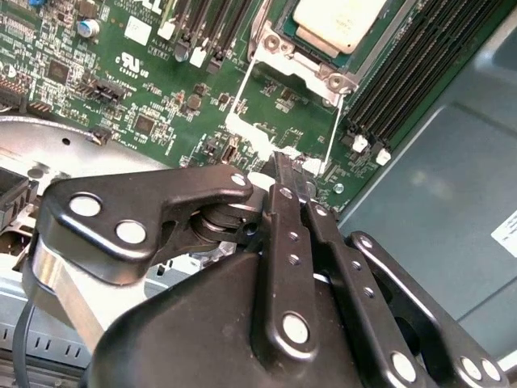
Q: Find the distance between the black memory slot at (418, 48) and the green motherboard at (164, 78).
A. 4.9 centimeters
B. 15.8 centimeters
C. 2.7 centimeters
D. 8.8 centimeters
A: B. 15.8 centimeters
